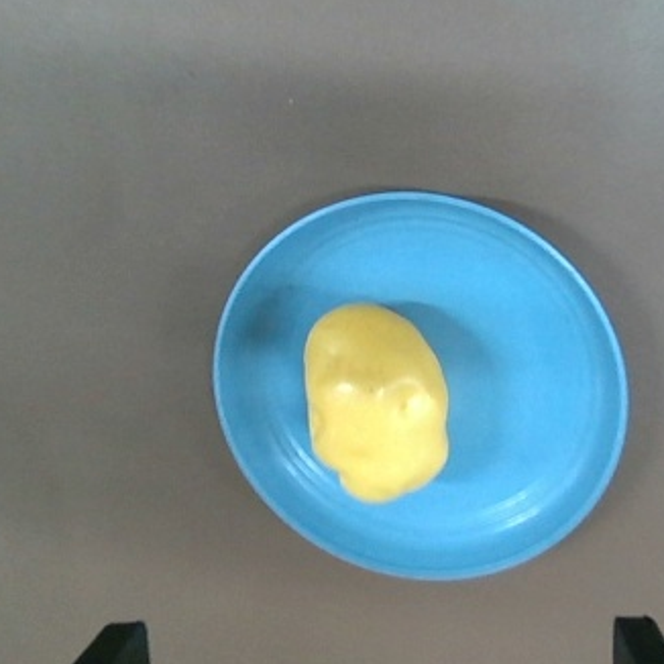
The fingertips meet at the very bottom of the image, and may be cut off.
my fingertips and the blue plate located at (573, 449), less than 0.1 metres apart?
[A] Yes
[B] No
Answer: [B] No
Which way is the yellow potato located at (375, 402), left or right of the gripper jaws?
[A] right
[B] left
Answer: [B] left
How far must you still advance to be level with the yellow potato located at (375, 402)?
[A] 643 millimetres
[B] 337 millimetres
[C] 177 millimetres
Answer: [C] 177 millimetres
